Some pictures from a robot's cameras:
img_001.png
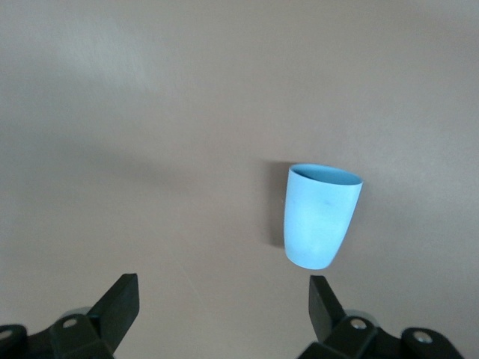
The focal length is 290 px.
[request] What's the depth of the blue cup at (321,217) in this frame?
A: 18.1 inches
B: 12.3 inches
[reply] B
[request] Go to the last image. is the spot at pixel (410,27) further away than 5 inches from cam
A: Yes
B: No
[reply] A
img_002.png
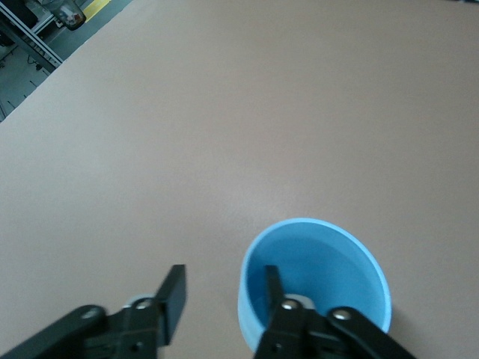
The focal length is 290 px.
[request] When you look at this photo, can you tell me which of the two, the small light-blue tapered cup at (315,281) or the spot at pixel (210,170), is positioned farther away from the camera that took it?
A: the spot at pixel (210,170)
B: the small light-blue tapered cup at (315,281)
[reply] A
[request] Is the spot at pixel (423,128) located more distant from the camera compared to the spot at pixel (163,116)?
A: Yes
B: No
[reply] B
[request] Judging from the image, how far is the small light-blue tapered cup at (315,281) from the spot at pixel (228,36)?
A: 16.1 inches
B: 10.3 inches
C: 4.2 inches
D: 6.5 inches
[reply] A
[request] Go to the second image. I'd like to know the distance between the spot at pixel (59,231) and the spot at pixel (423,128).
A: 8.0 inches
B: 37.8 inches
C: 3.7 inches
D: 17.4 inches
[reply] D
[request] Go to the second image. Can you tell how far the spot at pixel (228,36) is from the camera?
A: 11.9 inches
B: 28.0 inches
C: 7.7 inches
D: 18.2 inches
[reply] D
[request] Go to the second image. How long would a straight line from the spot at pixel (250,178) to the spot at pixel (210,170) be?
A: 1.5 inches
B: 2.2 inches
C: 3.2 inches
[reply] B
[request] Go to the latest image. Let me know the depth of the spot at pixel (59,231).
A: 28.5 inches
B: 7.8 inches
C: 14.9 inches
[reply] C
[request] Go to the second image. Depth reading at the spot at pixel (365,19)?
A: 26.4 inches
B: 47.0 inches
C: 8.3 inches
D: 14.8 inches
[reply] D
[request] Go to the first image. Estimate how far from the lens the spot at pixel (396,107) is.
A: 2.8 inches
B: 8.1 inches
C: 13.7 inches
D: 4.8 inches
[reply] C
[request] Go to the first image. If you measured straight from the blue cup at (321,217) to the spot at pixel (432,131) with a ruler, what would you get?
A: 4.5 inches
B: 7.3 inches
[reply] B
